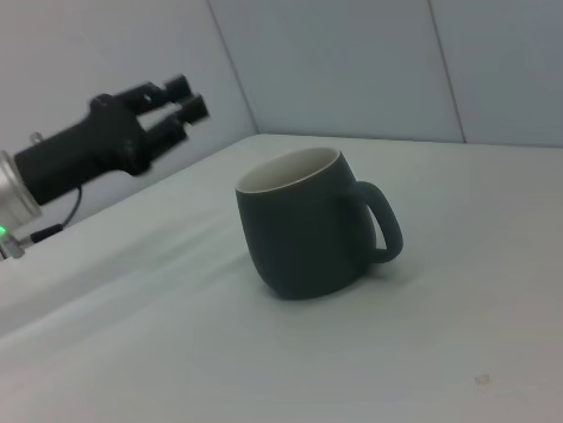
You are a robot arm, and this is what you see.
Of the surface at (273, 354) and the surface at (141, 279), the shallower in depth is the surface at (273, 354).
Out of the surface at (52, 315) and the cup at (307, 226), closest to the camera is the cup at (307, 226).
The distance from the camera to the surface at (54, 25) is 86.7 cm.
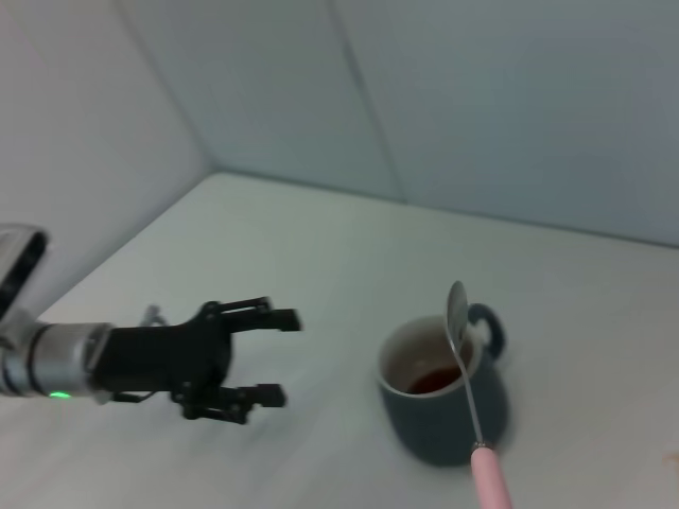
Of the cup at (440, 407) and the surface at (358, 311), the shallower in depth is the cup at (440, 407).
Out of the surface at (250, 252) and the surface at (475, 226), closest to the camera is the surface at (475, 226).
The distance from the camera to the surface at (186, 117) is 96.2 cm.
